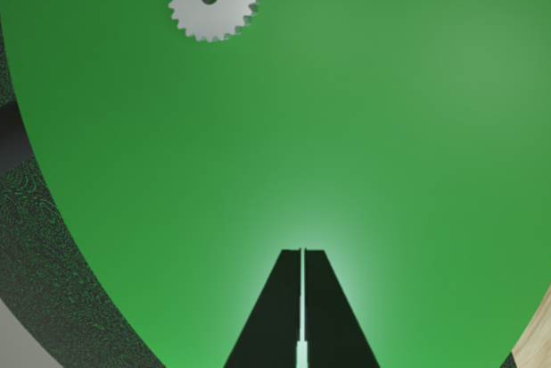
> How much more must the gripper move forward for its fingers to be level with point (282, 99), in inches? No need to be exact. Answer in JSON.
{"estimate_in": 3}
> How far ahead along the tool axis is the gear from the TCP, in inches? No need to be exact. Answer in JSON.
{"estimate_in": 2}
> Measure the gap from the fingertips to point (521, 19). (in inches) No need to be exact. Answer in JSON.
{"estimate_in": 7}
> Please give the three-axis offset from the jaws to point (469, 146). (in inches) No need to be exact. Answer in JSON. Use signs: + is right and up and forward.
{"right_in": 4, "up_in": 1, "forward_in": 3}
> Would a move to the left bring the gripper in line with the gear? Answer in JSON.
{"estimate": true}
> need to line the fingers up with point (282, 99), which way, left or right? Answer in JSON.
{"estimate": "left"}
